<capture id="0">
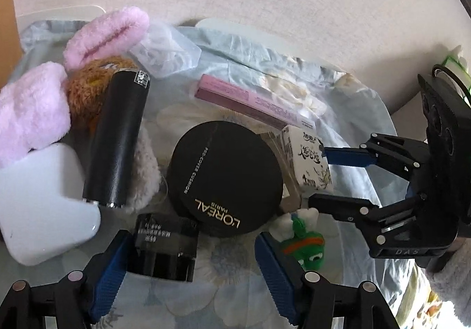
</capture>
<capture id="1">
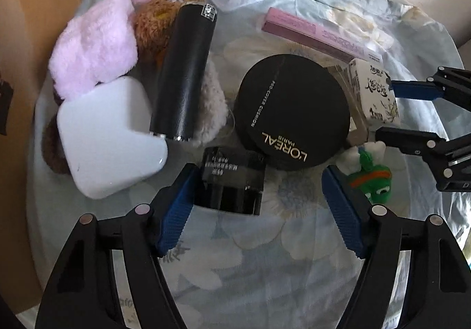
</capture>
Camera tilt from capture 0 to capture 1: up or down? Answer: down
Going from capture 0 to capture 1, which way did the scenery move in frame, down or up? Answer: up
